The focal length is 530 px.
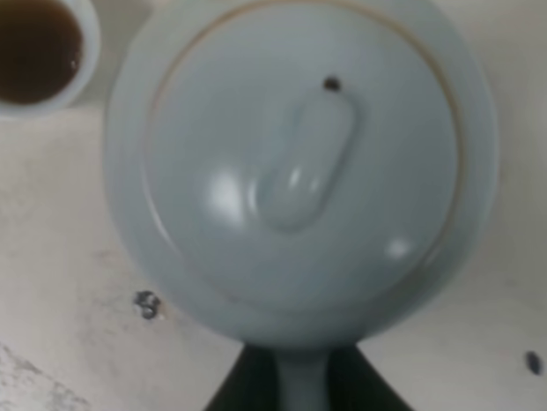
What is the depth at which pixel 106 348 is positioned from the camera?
0.216 metres

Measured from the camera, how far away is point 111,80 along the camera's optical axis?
0.225 meters

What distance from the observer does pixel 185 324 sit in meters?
0.220

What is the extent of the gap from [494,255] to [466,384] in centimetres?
5.8

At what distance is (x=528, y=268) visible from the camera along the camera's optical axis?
239 millimetres

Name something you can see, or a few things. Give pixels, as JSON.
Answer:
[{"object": "lid", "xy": [302, 158]}]

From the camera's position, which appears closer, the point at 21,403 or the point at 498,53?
the point at 21,403

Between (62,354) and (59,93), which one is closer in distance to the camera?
(59,93)

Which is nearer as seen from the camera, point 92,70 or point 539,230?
point 92,70

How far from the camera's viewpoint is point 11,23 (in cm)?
20.4

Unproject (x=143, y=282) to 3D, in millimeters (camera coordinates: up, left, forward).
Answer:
(-32, 54, 220)

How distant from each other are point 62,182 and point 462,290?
0.177 metres

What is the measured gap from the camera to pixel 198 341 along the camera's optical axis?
0.721ft

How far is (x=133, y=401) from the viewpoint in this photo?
0.215 meters

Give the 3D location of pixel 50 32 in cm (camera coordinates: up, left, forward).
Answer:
(6.6, 8.5, 20.6)

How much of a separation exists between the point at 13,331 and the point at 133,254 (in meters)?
0.062

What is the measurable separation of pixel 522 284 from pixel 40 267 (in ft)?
0.676

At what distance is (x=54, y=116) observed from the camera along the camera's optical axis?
0.223 meters
